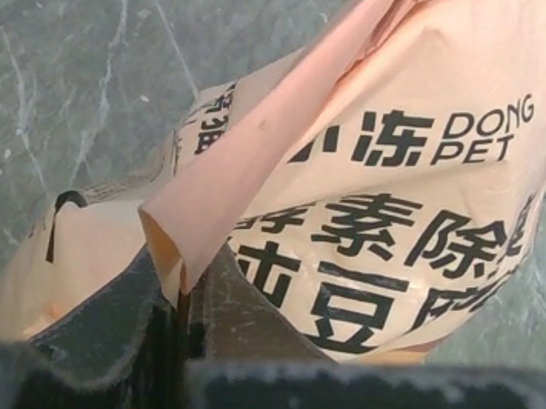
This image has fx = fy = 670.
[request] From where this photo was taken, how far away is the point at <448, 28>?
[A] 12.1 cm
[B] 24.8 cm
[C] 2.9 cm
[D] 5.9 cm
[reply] A
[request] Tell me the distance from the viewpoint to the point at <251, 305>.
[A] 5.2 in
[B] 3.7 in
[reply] B
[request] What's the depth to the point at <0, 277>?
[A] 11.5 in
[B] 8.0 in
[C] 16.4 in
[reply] A
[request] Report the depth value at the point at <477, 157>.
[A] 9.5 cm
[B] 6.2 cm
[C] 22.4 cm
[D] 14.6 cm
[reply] D
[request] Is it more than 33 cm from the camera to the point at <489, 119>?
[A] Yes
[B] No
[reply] B
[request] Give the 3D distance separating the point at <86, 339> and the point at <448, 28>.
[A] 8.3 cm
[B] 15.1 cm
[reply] A
